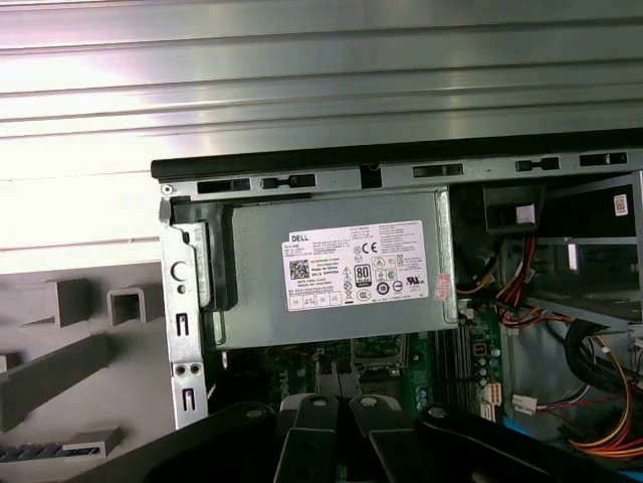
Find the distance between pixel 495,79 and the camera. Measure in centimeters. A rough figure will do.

37cm.

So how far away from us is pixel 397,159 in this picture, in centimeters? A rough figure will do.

21cm.

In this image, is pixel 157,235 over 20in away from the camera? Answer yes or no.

No.

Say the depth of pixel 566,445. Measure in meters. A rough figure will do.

0.36m.

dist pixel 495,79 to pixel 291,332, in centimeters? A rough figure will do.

32cm.

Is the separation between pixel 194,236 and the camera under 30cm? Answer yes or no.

Yes.

